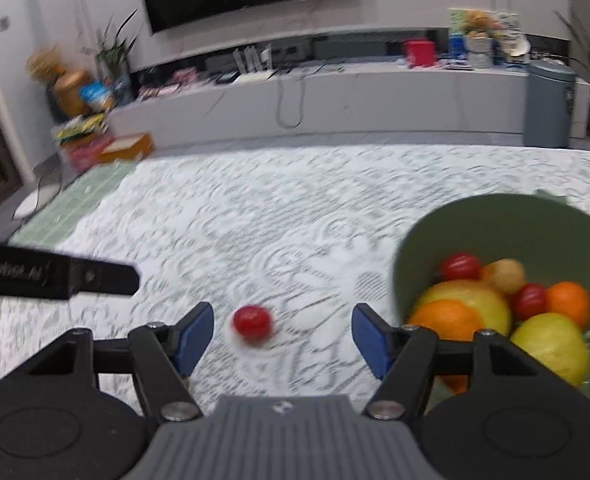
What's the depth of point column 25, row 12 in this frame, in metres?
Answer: Approx. 1.701 metres
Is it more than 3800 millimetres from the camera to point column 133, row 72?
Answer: No
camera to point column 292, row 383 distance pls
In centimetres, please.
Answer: Approx. 24.1 centimetres
